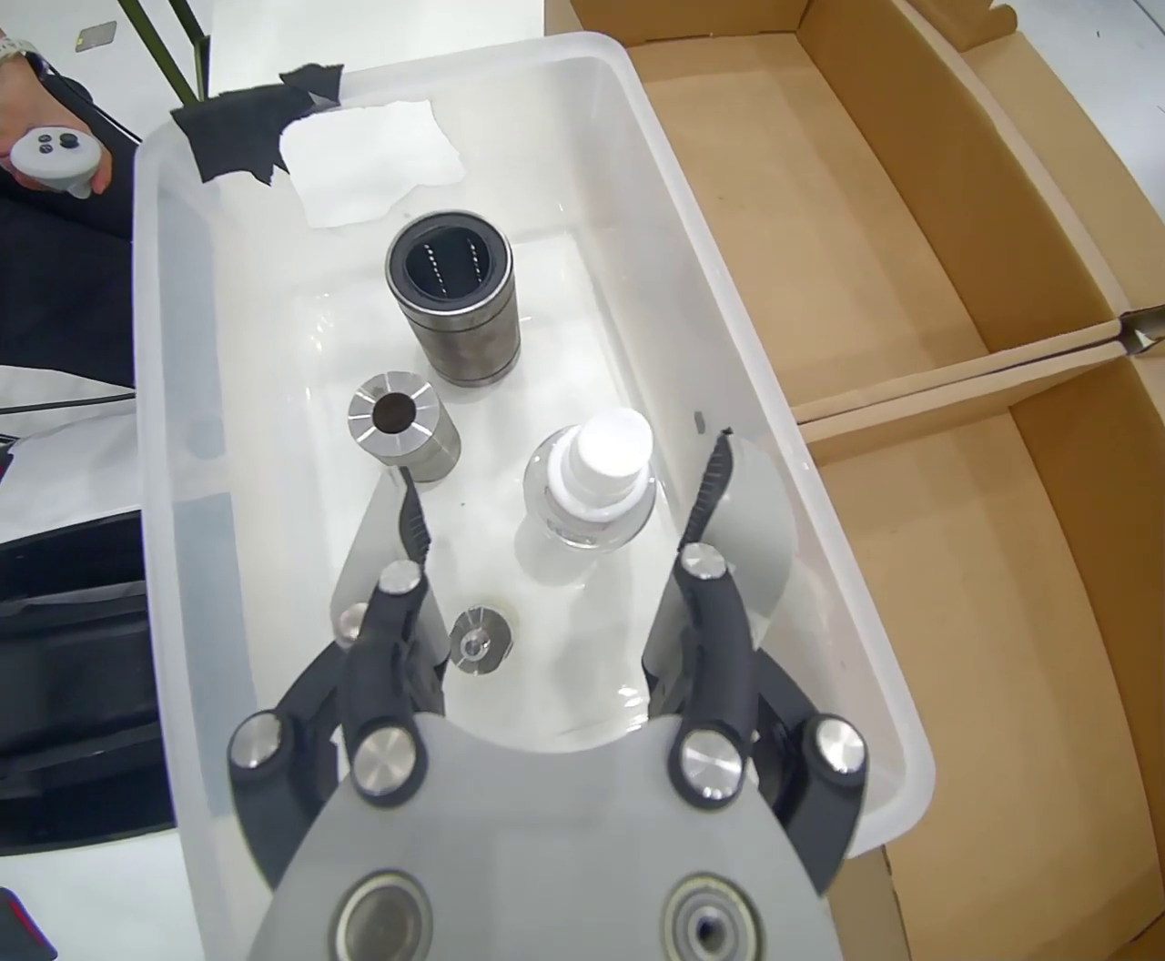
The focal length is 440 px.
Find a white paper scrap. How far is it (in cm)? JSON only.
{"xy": [373, 163], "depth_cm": 18.9}
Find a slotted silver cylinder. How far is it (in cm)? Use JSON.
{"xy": [400, 423], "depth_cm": 18.2}
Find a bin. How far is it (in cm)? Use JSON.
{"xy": [745, 364], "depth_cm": 13.8}
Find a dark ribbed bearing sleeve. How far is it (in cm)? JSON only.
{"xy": [460, 304], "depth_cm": 16.9}
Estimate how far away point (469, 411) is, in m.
0.231
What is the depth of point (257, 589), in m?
0.199
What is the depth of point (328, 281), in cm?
24.4
